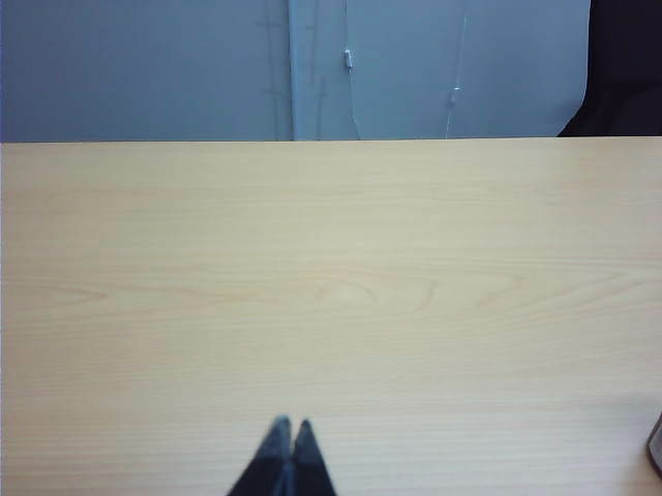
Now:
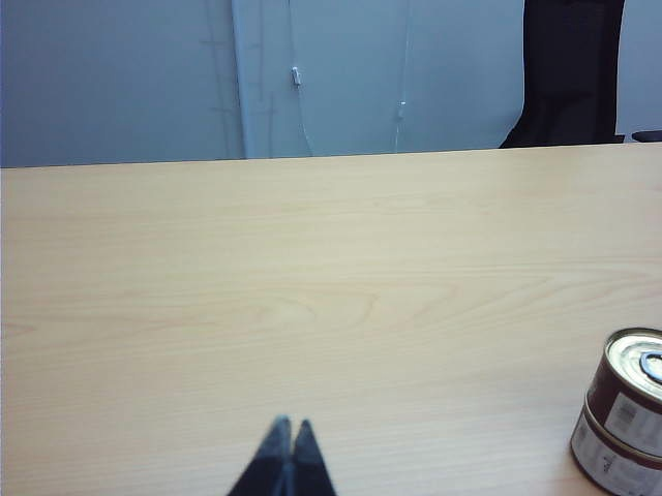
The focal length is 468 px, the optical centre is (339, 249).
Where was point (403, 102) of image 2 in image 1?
[457, 88]
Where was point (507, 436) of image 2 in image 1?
[578, 434]
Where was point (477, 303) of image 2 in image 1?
[543, 295]
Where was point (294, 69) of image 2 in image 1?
[346, 52]
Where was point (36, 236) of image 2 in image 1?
[104, 207]
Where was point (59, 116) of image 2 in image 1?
[117, 94]
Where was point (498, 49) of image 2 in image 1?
[560, 34]
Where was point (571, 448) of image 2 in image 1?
[648, 451]
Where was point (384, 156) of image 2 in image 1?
[441, 141]
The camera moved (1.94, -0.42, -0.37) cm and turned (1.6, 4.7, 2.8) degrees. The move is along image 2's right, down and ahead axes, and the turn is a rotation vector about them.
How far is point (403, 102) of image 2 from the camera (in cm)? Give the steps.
In image 1: (457, 88)
Lens distortion: small
Corrected for the turn = (457, 88) rotated by (-1.6, -4.7, -2.8) degrees = (409, 100)
Shift in x = 409 - 403 = 6 px, too small to triangulate
Estimated depth ≈ 195.4 cm
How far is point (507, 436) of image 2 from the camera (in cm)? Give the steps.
In image 1: (578, 434)
Lens distortion: small
Corrected for the turn = (578, 434) rotated by (-1.6, -4.7, -2.8) degrees = (542, 431)
Shift in x = 542 - 507 = 35 px
Pixels from centre = 542 - 339 = 203 px
Depth = (focal length · move right - pixels from centre · move ahead) / shift = (468 · 1.94 - 203 · (-0.37)) / 35 = (907.92 - (-75.11)) / 35 = 983.03 / 35 = 28.1 cm
